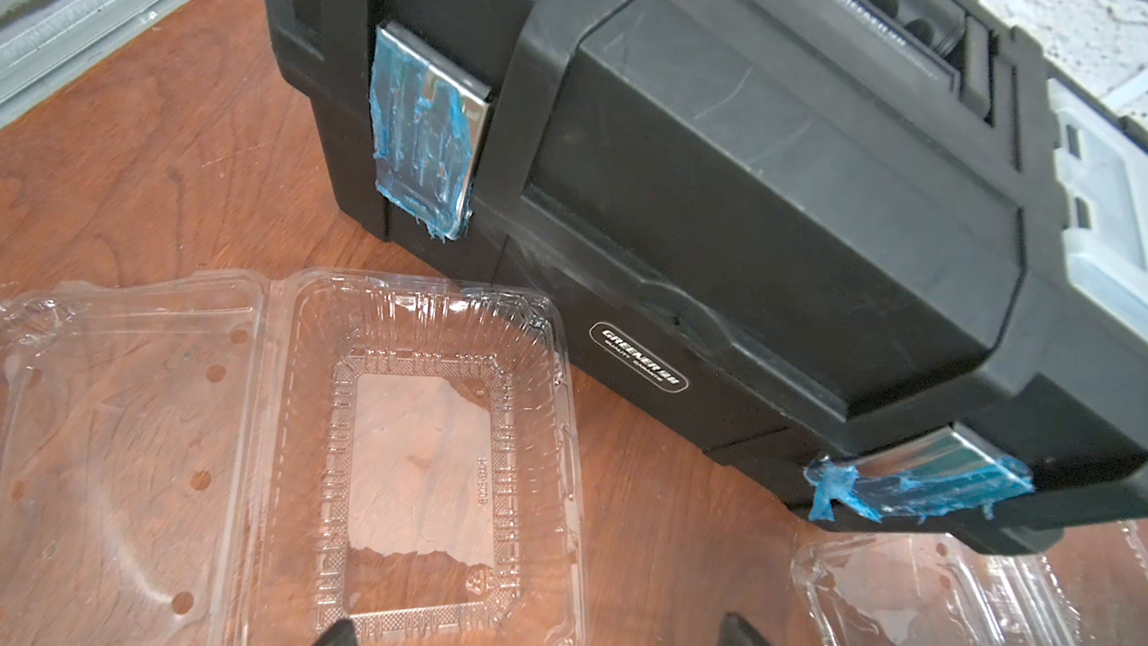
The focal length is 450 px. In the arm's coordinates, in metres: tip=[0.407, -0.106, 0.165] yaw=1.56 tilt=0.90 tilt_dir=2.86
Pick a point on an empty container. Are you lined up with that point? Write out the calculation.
Empty container: at (423, 476)
Where the gripper would land, going straight down: (455, 590)
Offset right in the image ≈ -0.021 m
Offset up in the image ≈ 0.052 m
Image right, in the arm's axes = (cos(yaw), sin(yaw)) = (cos(1.56), sin(1.56)) = (0.011, 1.000)
Image up, in the arm's axes = (-sin(yaw), cos(yaw)) = (-1.000, 0.011)
Move = offset right × image right + offset up × image up = -0.021 × (0.011, 1.000) + 0.052 × (-1.000, 0.011) = (-0.052, -0.020) m
New position = tip + move = (0.407, -0.106) + (-0.052, -0.020) = (0.355, -0.126) m
Length of the move = √((-0.052)² + (-0.020)²) = 0.056 m
Lined up (within 0.02 m)? 0.056 ≥ 0.02, so no
